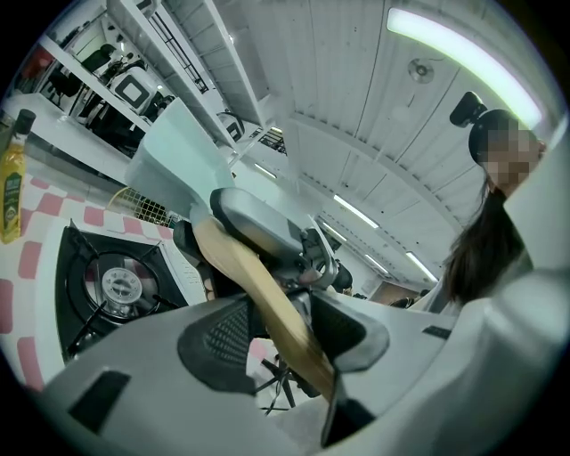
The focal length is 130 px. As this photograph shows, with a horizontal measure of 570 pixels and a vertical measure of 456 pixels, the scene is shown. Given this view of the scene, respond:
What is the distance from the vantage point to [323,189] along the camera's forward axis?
374.3 centimetres

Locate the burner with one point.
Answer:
(115, 284)

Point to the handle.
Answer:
(267,303)

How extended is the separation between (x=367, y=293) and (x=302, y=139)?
6.12 meters

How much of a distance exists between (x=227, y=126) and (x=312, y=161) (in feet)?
8.09

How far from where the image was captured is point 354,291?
500.1cm

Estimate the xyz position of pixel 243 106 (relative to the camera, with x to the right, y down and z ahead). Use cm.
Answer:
(-44.3, -133.0, 113.8)

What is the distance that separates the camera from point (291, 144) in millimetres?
2715

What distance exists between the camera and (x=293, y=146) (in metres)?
2.81

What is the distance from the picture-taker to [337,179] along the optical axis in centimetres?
301.8

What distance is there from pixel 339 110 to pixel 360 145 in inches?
23.74

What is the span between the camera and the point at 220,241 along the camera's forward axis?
0.08 metres

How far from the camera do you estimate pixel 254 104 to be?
3.357ft

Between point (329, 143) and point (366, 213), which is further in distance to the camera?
point (366, 213)

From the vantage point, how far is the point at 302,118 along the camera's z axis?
77.14 inches

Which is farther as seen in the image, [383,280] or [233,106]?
[383,280]

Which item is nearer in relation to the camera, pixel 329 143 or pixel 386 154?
pixel 386 154

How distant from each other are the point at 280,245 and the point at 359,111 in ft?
7.32

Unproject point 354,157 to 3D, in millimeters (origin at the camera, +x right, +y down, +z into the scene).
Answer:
(1263, -1270, 2083)
